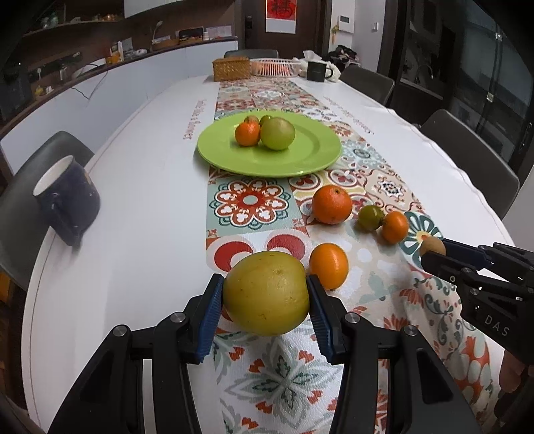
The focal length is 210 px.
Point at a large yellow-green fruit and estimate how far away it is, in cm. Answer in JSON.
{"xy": [266, 299], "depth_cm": 9.2}
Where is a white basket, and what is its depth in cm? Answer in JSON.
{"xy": [266, 66], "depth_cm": 71.8}
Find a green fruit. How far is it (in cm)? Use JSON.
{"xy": [277, 131], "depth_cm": 25.9}
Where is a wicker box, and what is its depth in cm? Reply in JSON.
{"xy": [230, 68], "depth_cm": 66.4}
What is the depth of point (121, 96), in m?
0.98
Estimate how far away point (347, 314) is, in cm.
7.4
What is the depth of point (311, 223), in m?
0.21
